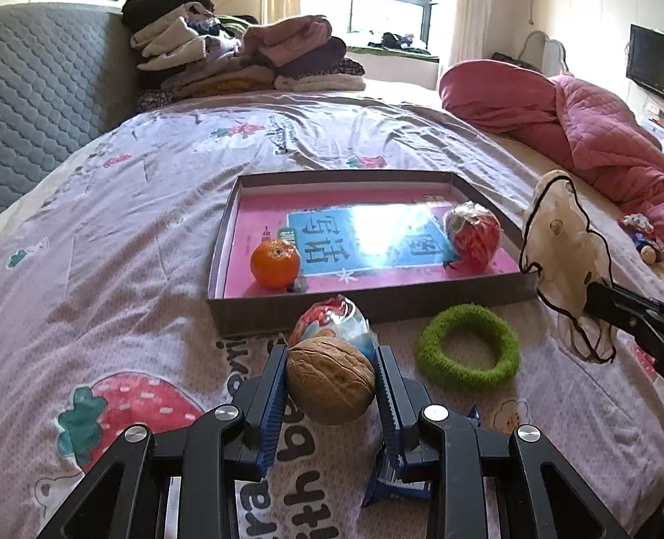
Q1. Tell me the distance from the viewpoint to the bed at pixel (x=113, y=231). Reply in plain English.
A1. Maybe 30.7 centimetres.

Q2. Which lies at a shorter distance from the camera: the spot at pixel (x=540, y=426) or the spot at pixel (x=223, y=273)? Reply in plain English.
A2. the spot at pixel (x=540, y=426)

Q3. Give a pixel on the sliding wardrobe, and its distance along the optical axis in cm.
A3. I don't see a sliding wardrobe.

